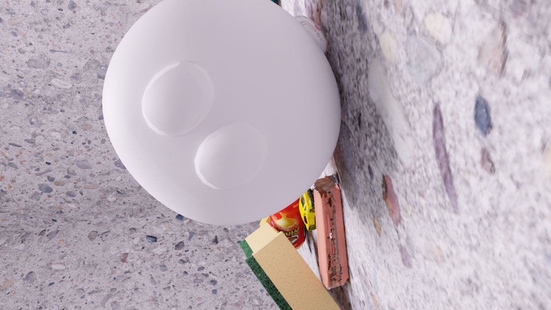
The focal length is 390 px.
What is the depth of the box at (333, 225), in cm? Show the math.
Endpoints: (325, 175), (336, 287)
Physical size ~ 16.5 cm
Size in pixels = sqrt((336 - 325)**2 + (287 - 175)**2) = 113 px
Distance = focal length * physical size / size in pixels = 390 * 16.5 / 113 = 56.9 cm
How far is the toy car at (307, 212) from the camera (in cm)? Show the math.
Endpoints: (309, 189), (312, 230)
Physical size ~ 7.9 cm
Size in pixels = sqrt((312 - 309)**2 + (230 - 189)**2) = 41 px
Distance = focal length * physical size / size in pixels = 390 * 7.9 / 41 = 75.1 cm
